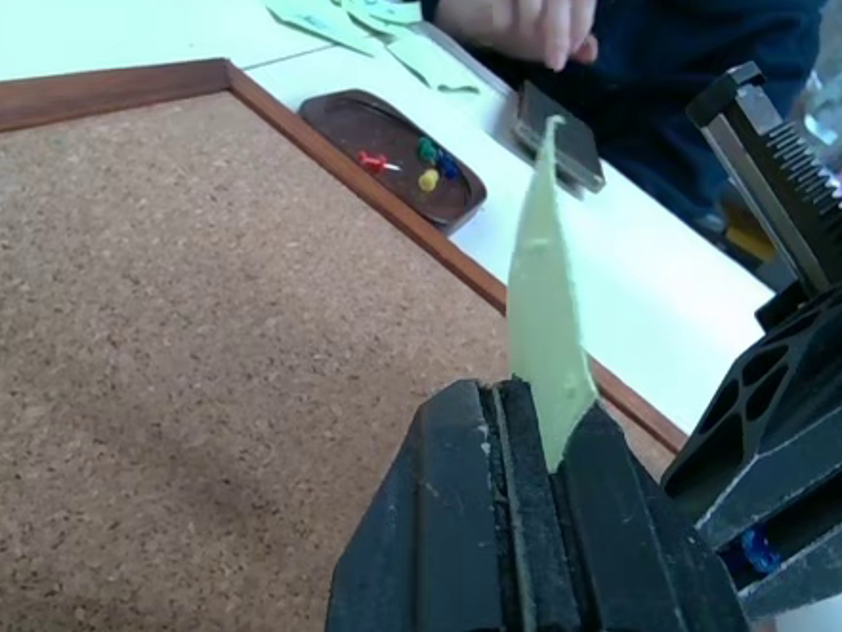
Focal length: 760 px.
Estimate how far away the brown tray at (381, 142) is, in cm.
38.6
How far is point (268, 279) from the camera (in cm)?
23.7
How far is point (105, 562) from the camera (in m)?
0.143
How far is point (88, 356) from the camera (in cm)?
17.5
